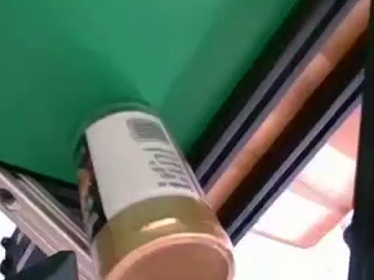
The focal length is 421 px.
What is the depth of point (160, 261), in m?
0.18
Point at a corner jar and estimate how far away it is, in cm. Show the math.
Position in the image: (144, 233)
Opposite edges: (100, 227), (210, 207)
Apparent size = √((210 - 100)² + (227 - 207)²) = 112 px
Physical size ≈ 5.0 cm
Depth = focal length · physical size / apparent size = 421 · 5.0 / 112 = 18.8 cm
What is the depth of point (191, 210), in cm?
18.4
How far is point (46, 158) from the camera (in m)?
0.25
